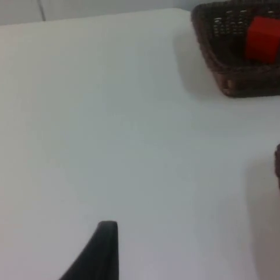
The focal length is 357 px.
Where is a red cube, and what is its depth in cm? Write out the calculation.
Location: (265, 39)
Edge pixels: (257, 60), (269, 18)
Size in pixels = √((269 - 257)² + (60 - 18)²) = 44 px
Physical size ≈ 6.7 cm
Depth = focal length × physical size / size in pixels = 357 × 6.7 / 44 = 54.4 cm
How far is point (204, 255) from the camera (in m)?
0.41
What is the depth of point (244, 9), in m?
0.61
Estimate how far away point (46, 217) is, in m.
0.45
